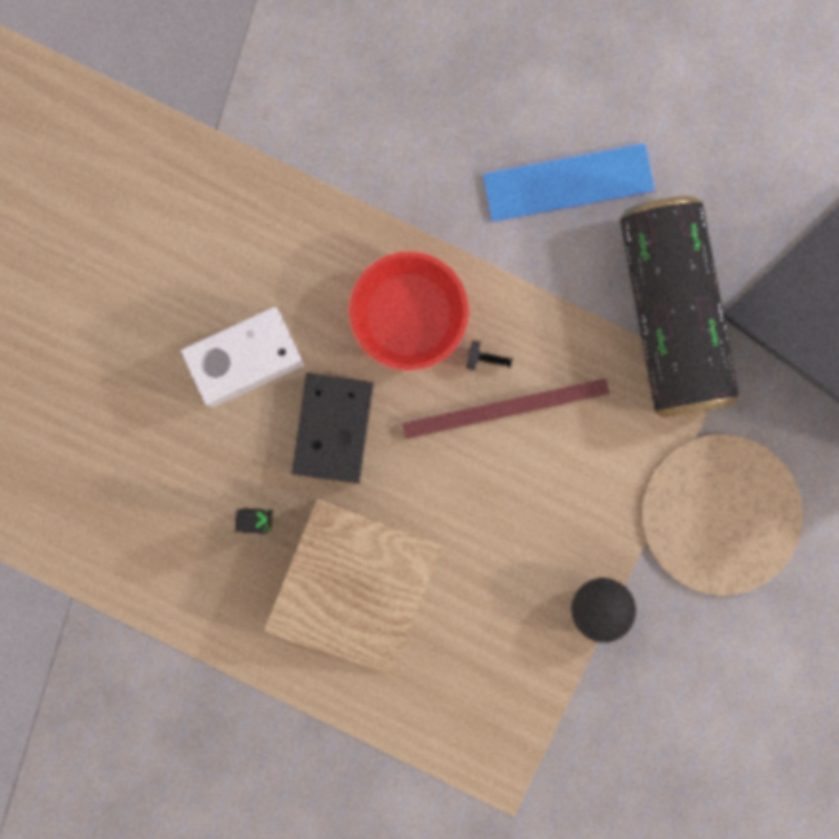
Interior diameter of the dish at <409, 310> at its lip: 2.7 inches
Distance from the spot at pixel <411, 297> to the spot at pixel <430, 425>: 3.3 inches
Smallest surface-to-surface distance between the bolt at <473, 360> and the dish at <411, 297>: 0.4 inches
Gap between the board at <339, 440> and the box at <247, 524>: 1.0 inches
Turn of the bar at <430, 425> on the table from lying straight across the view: 12 degrees
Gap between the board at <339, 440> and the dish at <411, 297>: 0.6 inches
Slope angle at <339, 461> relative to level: 0 degrees
